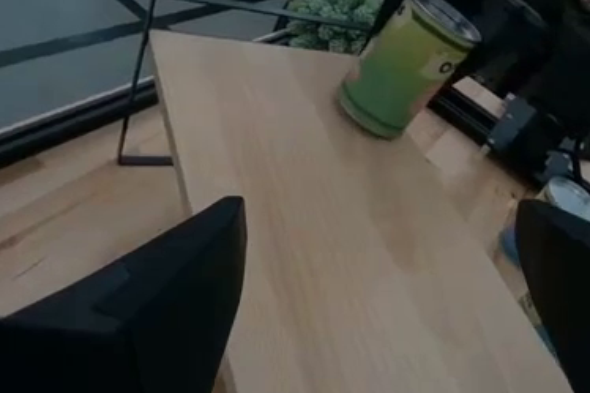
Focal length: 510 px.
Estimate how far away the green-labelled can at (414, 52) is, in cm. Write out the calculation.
True size ≈ 11.2 cm
Edges: (357, 122), (451, 8)
Apparent size = √((451 − 357)² + (122 − 8)²) = 148 px
Depth = focal length × true size ÷ apparent size = 510 × 11.2 ÷ 148 = 38.6 cm
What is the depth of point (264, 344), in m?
0.244
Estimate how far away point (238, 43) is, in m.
0.428
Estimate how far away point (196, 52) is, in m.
0.394
